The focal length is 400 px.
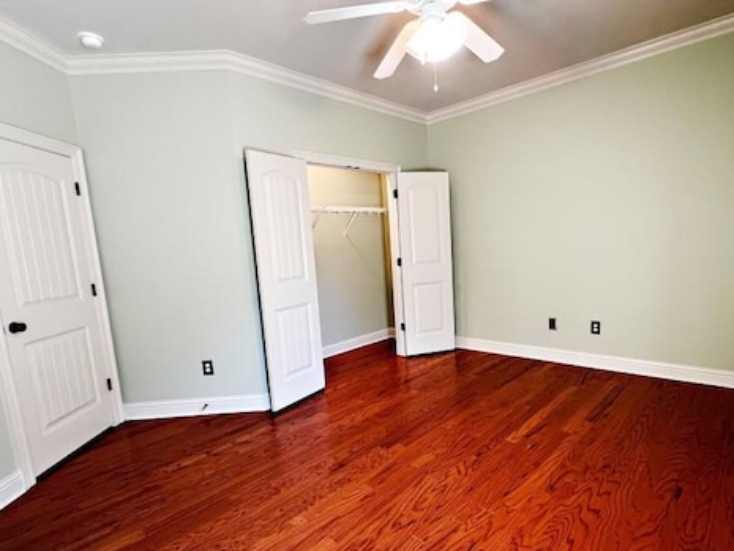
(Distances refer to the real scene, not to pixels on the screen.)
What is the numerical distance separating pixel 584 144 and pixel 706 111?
83 cm

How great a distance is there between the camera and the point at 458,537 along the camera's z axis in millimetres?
1606

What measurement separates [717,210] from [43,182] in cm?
459

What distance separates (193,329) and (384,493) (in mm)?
1956

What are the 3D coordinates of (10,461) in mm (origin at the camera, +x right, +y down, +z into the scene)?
(-1946, 1040, 2279)

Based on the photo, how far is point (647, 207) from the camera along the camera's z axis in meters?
3.05

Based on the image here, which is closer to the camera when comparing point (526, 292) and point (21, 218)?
point (21, 218)

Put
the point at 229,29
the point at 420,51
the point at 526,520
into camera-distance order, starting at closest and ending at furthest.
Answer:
the point at 526,520 < the point at 420,51 < the point at 229,29

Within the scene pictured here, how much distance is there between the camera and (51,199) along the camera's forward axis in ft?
9.09

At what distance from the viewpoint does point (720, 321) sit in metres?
2.75

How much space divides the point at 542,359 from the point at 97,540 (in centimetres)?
357

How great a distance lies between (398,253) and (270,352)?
1.74 m

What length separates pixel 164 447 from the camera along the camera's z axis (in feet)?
8.79

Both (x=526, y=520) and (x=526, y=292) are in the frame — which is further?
(x=526, y=292)

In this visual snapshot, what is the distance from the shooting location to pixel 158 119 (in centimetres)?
302

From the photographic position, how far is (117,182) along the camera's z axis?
3056 millimetres

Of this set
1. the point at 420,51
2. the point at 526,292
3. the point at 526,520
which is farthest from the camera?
the point at 526,292

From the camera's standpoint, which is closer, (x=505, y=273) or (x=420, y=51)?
(x=420, y=51)

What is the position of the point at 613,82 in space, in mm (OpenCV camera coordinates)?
(2013, -1545, 3176)

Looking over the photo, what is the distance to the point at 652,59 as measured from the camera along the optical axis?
9.75 ft

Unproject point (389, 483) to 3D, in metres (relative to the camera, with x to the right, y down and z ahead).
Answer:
(0.13, 1.12, 2.03)

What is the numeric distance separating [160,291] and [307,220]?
1.23 m

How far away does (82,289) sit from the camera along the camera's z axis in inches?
115
